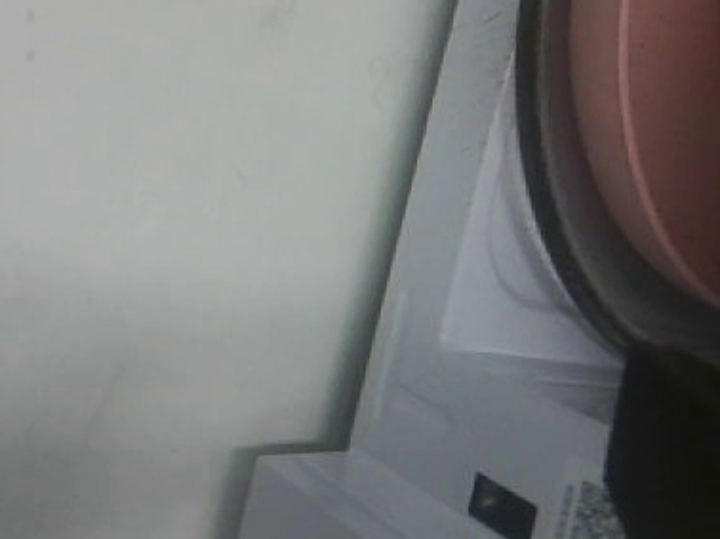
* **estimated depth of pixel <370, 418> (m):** 0.28
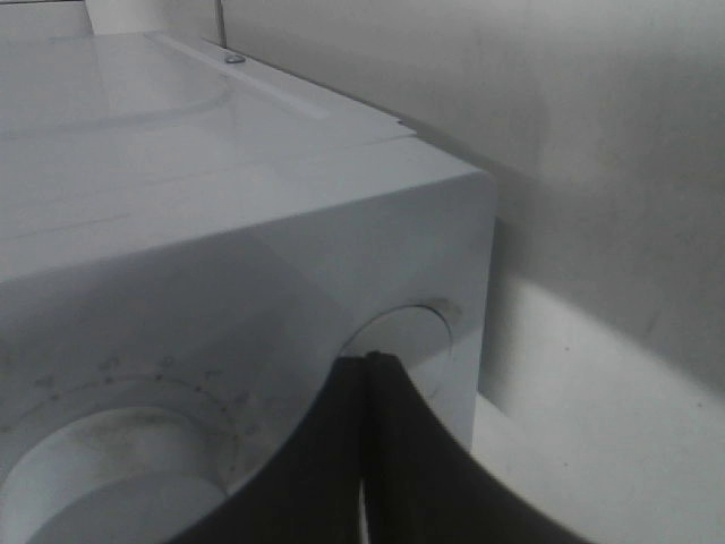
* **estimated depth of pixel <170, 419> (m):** 0.10
